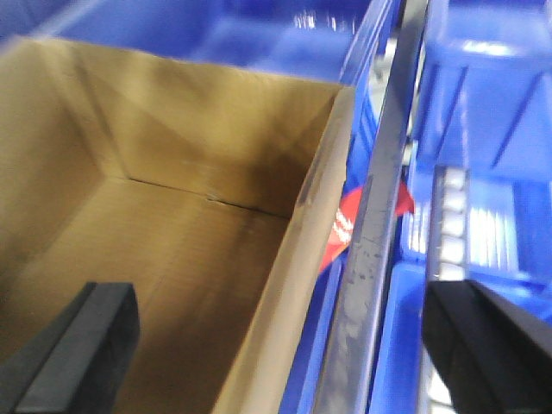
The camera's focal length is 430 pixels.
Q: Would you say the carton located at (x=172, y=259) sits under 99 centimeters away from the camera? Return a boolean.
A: true
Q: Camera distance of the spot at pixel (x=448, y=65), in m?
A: 0.459
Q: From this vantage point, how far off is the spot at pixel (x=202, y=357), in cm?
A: 38.7
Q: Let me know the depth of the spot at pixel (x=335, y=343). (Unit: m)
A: 0.357
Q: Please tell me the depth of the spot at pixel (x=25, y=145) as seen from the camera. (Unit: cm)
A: 42.8
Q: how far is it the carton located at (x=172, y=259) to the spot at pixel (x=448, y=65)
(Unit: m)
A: 0.364
